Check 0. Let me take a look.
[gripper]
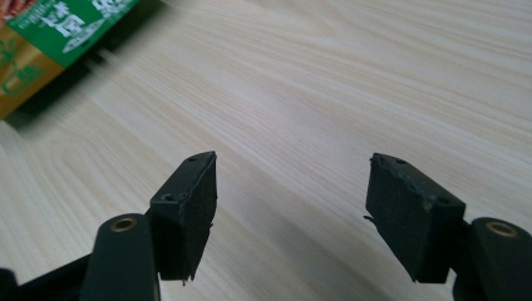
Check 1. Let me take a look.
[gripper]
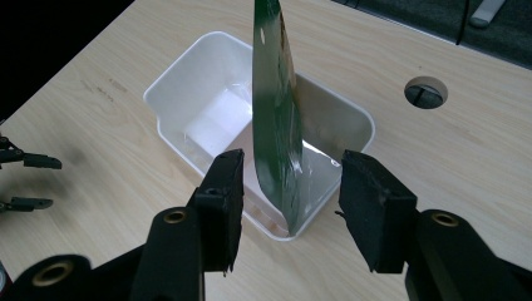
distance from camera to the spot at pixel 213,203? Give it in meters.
About 0.072 m.

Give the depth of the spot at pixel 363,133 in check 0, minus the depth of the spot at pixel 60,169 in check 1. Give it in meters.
-0.239 m.

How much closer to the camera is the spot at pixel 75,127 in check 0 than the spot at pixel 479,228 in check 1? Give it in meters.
0.089 m.

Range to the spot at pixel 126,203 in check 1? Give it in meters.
About 0.368 m.

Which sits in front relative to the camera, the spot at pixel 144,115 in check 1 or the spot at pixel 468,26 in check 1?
The spot at pixel 144,115 in check 1.

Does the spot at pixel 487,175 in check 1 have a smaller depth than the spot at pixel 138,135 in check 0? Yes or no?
No.

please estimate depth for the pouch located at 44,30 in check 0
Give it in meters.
About 0.224 m.

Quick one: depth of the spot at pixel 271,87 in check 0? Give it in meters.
About 0.168 m.

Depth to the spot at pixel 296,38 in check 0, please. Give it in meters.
About 0.183 m.

